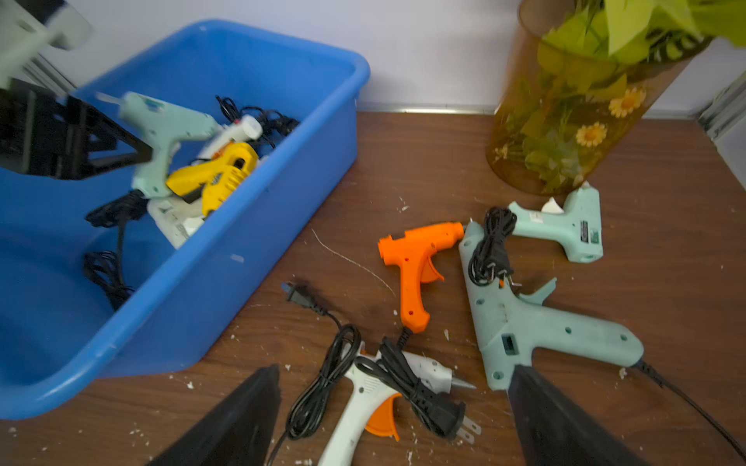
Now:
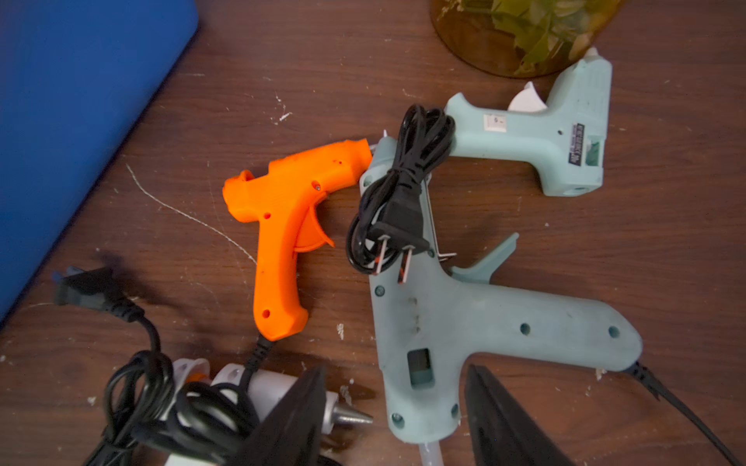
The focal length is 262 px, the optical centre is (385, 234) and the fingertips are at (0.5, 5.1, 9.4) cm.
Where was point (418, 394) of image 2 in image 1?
[510, 359]
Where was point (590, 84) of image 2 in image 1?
[587, 200]
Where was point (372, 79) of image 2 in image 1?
[456, 190]
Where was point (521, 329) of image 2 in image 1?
[566, 330]
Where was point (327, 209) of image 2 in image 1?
[433, 261]
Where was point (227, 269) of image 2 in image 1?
[373, 292]
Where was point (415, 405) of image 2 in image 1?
[508, 365]
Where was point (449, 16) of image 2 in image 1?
[499, 161]
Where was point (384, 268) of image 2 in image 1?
[487, 284]
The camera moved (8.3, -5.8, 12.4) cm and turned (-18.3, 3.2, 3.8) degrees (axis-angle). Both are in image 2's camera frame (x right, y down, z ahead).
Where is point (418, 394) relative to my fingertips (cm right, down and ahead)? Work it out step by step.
Same point in image 1: (510, 359)
Lens distortion: small
With the camera's turn undone = (510, 359) rotated by (18.3, -3.2, -3.8) degrees = (487, 259)
Disparity in y = 259 − 394 = -135 px
Pixels from centre = 259 − 234 = 25 px
Depth = (focal length × move down − pixels from centre × move ahead) ÷ disparity = (262 × (-5.8) − 25 × 12.4) ÷ (-135) = (-1519.6 − 310) ÷ (-135) = -1829.6 ÷ (-135) = 13.6 cm
Right of the camera ≈ 1.7 cm
Down from the camera ≈ 7.8 cm
From the fingertips = (right, down, depth) − fingertips = (1.7, 7.8, 13.6) − (0.5, 5.1, 9.4) = (1.2, 2.7, 4.2) cm
Between the fingers? no
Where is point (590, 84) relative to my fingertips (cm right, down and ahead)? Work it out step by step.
Same point in image 1: (587, 200)
Lens distortion: small, but non-square pixels can throw off triangulation
Depth ≈ 18.3 cm
Right of the camera ≈ 14.3 cm
Down from the camera ≈ -9.8 cm
From the fingertips = (right, down, depth) − fingertips = (14.3, -9.8, 18.3) − (0.5, 5.1, 9.4) = (13.8, -14.9, 8.9) cm
Between the fingers? no
